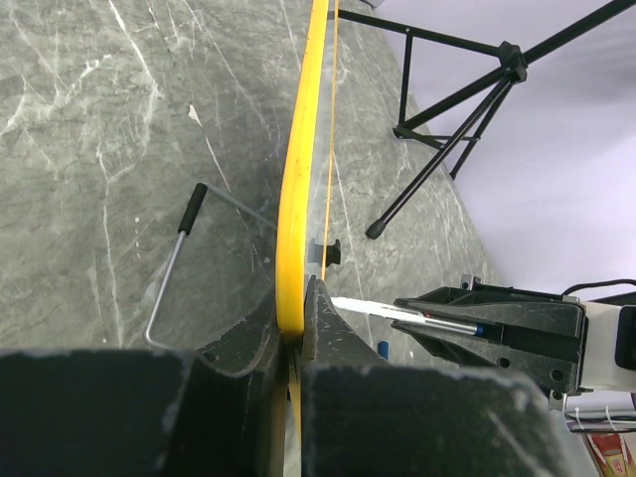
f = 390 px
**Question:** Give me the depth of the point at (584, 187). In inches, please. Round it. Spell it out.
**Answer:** Twenty-nine inches.

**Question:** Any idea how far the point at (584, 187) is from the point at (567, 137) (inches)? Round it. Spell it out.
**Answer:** Four inches.

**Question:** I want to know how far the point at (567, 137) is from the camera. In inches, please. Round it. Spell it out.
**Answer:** Twenty-nine inches.

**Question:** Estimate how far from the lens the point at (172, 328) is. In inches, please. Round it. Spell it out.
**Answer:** Twelve inches.

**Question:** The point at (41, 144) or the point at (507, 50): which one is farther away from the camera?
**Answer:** The point at (507, 50).

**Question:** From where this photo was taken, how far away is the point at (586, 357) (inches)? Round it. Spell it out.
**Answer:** Ten inches.

